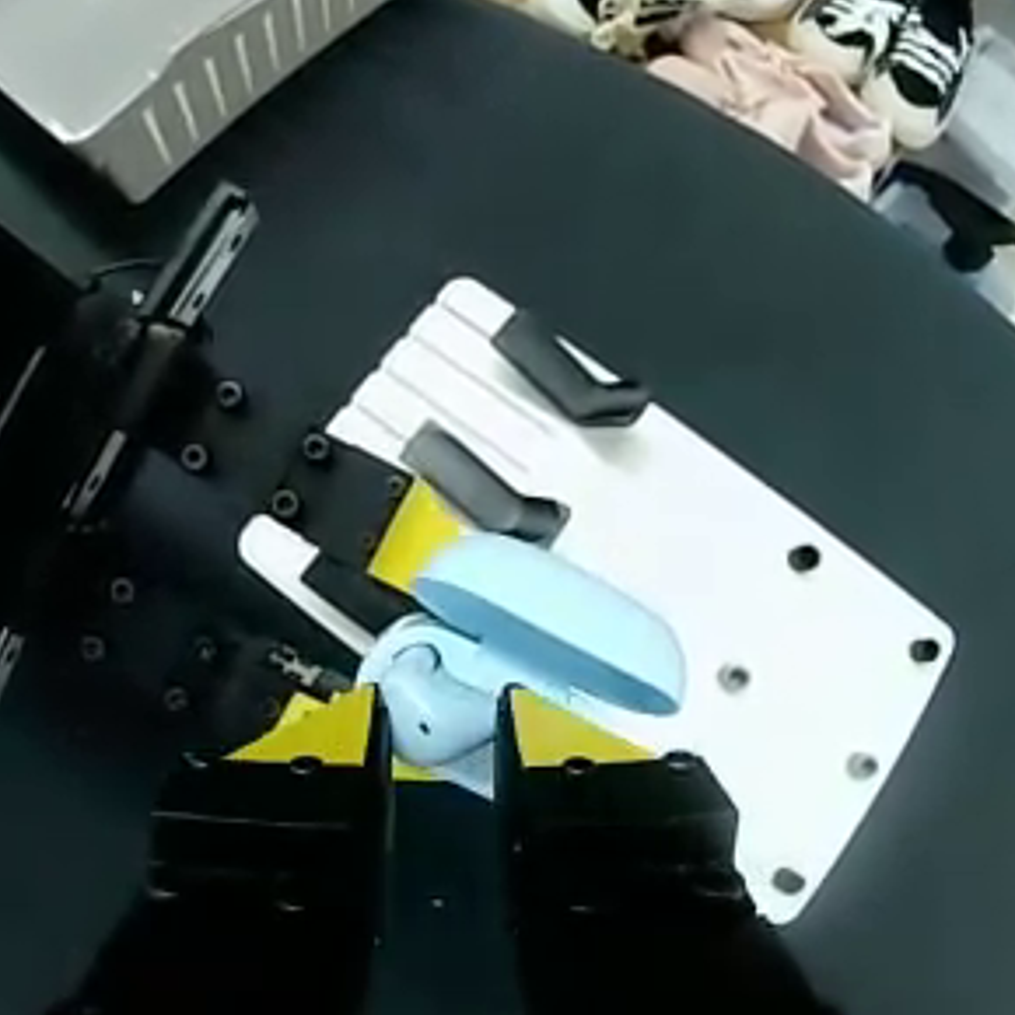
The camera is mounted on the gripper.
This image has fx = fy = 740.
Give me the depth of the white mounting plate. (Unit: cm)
28.0 centimeters
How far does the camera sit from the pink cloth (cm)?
57.7 centimeters
